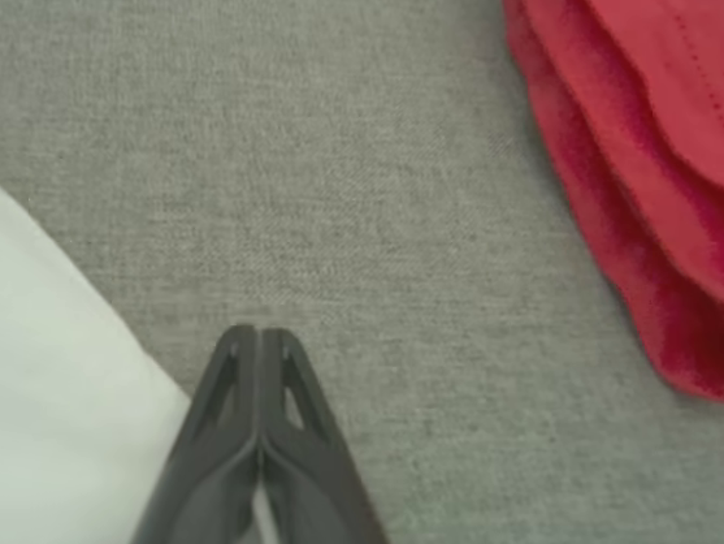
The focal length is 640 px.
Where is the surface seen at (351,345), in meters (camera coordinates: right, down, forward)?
(-0.002, 0.013, 0.113)

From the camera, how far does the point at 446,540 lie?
99 millimetres

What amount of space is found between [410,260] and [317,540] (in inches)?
2.75

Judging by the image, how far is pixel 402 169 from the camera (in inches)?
5.61

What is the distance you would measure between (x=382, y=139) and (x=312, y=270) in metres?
0.042

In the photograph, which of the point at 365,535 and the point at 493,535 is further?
the point at 493,535

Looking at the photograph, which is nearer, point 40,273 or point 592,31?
point 40,273

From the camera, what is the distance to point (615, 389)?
0.408 feet

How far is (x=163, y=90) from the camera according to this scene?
138 mm

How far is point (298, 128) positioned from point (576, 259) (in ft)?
0.208

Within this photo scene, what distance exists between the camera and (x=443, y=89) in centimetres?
16.5

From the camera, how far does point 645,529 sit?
110 millimetres

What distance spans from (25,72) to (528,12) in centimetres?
11.7

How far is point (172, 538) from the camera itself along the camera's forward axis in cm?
6.4

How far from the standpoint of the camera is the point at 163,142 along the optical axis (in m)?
0.129

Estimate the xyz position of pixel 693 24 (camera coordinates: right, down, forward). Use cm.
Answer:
(6.5, -5.0, 14.4)

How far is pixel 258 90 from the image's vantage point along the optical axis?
0.146 m

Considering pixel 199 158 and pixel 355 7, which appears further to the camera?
pixel 355 7

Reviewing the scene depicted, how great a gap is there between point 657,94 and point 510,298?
4.9 cm

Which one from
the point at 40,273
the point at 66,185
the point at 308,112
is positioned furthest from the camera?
the point at 308,112

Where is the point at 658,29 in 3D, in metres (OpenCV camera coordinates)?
(0.058, -0.049, 0.143)

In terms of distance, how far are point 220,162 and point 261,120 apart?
0.65 inches

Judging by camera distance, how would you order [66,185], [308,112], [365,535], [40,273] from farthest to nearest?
[308,112] > [66,185] > [40,273] > [365,535]
